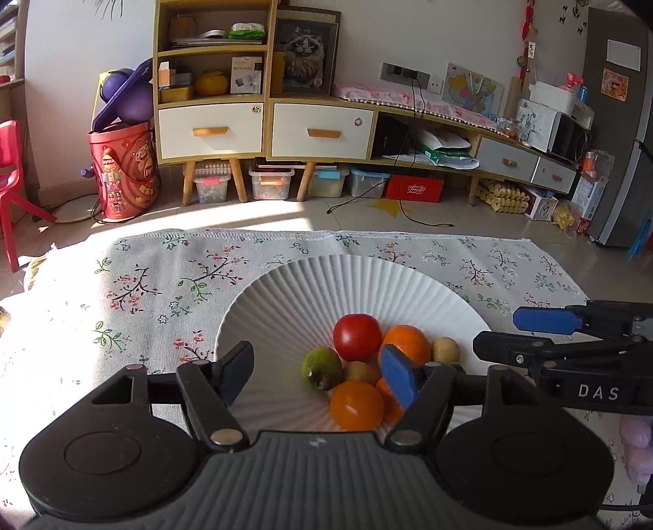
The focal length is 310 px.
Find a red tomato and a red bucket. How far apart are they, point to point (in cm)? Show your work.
Red tomato: pixel (356, 337), depth ≈ 21.4 cm
Red bucket: pixel (122, 171), depth ≈ 87.6 cm
Offset in the image plane ≈ 84.1 cm
Depth offset = 87.6 − 21.4 = 66.2 cm
Total distance = √(offset in the image plane² + depth offset²) = √(84.1² + 66.2²) = 107.0 cm
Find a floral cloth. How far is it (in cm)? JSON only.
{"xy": [163, 285], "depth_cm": 26.7}
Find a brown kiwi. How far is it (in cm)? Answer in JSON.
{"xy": [445, 349], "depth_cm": 20.3}
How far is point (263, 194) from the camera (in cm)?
114.3
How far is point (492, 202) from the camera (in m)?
1.407
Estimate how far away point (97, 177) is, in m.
0.875
